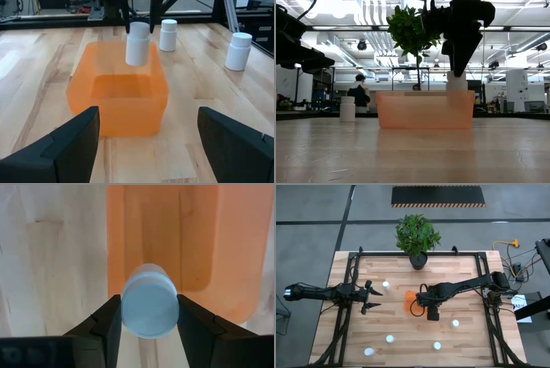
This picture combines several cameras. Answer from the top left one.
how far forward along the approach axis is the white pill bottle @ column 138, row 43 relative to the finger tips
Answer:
266 millimeters
